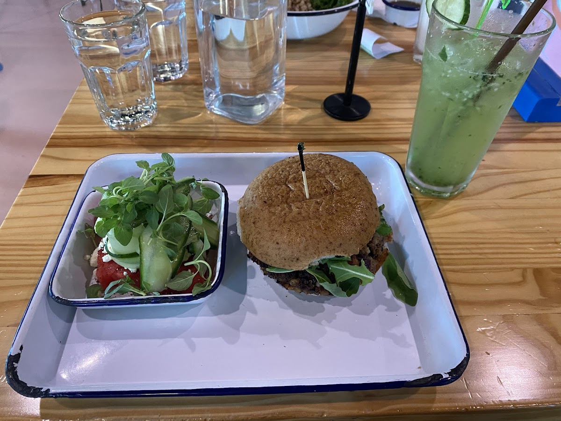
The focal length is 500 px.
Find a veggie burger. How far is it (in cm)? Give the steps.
Position in the image: (314, 225)
Opposite edges: (247, 187), (415, 293)
Size in the image = √((415 − 247)² + (293 − 187)²) = 199 px
Real size ≈ 13.9 cm
Distance from the camera = focal length × real size / size in the image = 500 × 13.9 / 199 = 34.9 cm
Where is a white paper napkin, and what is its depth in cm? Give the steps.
Position in the image: (377, 47)
Opposite edges: (362, 38), (398, 52)
Size in the image = √((398 − 362)² + (52 − 38)²) = 39 px
Real size ≈ 4.7 cm
Distance from the camera = focal length × real size / size in the image = 500 × 4.7 / 39 = 60.3 cm
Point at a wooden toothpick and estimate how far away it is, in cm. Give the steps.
Position in the image: (303, 168)
Opposite edges: (300, 142), (307, 198)
Size in the image = √((307 − 300)² + (198 − 142)²) = 56 px
Real size ≈ 3.9 cm
Distance from the camera = focal length × real size / size in the image = 500 × 3.9 / 56 = 34.8 cm
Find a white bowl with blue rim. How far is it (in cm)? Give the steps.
Position in the image: (82, 272)
Opposite edges: (50, 279), (225, 240)
Size in the image = √((225 − 50)² + (279 − 240)²) = 179 px
Real size ≈ 12.3 cm
Distance from the camera = focal length × real size / size in the image = 500 × 12.3 / 179 = 34.4 cm
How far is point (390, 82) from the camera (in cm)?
56.6
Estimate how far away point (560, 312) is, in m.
0.347
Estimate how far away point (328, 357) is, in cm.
32.7
